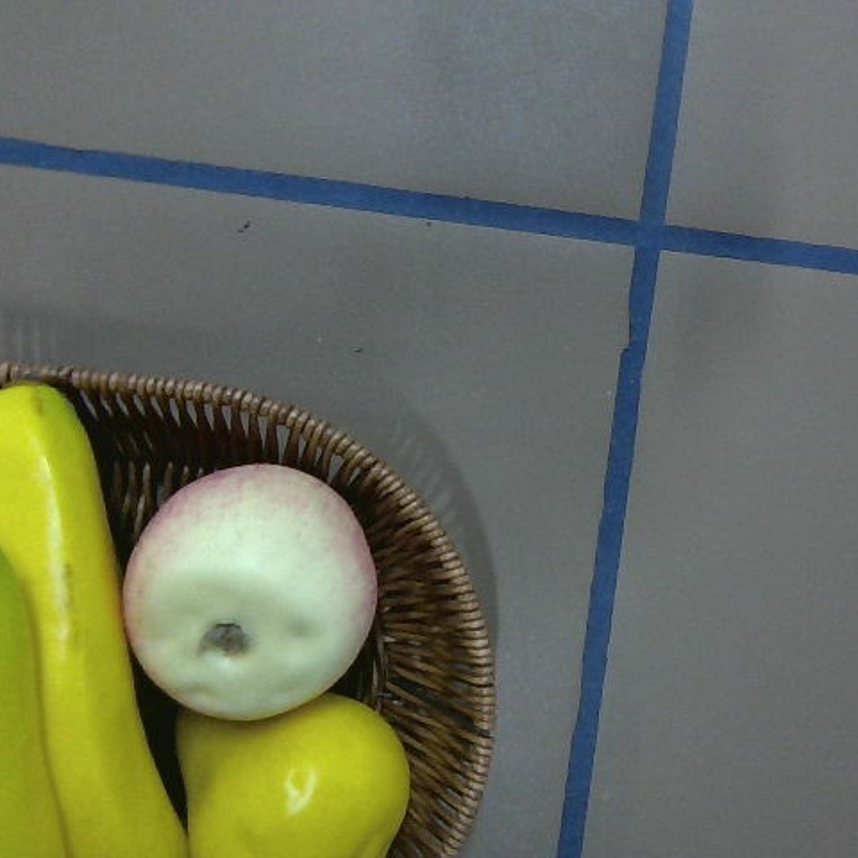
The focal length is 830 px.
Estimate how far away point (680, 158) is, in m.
0.327
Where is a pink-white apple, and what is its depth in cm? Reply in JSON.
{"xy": [251, 592], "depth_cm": 25.1}
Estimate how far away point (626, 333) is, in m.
0.331
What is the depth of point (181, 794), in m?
0.283
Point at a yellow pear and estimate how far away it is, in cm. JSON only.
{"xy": [297, 783], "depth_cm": 26.4}
